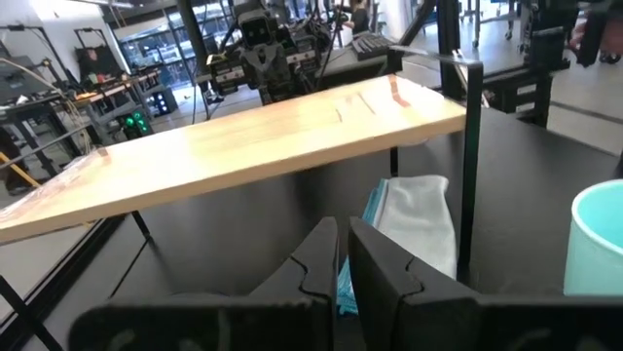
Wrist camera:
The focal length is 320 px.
how far left or right do the fingers have to go to be in line with the turquoise mug
(A) left: 14.7 cm
(B) right: 14.7 cm

(B) right: 14.7 cm

Compute the distance along the gripper's forward axis from the finger tips to the turquoise mug.
(A) 5.1 cm
(B) 9.3 cm
(C) 17.0 cm

(A) 5.1 cm

